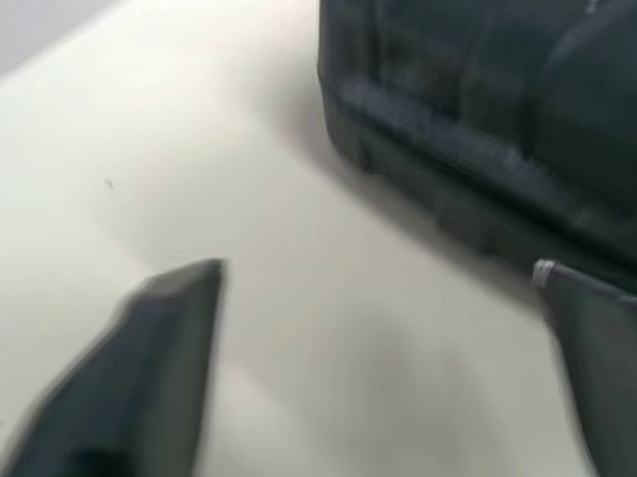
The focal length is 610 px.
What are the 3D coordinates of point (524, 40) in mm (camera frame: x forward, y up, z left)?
(132, 43, -45)

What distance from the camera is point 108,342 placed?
0.240 feet

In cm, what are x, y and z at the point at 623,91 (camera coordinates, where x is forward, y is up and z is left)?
(11.9, 2.9, -6.0)

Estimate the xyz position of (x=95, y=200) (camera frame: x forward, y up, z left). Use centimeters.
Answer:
(18.1, 1.1, 6.6)

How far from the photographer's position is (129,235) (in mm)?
173

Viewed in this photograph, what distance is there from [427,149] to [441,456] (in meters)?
0.073

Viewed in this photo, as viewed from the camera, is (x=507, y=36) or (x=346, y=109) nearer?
(x=507, y=36)

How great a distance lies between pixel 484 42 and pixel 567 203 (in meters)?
0.041

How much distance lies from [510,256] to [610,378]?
75 millimetres

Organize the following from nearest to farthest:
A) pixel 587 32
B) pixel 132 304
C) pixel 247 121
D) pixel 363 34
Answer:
pixel 132 304, pixel 587 32, pixel 363 34, pixel 247 121

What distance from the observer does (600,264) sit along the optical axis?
13.5cm

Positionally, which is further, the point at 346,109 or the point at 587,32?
the point at 346,109

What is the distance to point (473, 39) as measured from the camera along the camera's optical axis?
0.138 meters

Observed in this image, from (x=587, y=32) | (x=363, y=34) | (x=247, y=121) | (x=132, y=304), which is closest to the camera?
(x=132, y=304)

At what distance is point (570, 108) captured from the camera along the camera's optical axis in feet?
0.408

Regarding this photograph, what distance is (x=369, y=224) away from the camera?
176 millimetres

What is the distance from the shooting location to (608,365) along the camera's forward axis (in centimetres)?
8.0

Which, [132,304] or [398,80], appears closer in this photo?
[132,304]

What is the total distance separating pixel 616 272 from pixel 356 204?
0.245 feet

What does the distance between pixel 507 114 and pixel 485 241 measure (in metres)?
0.034

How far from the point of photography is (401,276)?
0.165 metres

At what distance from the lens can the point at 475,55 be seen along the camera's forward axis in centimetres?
13.8
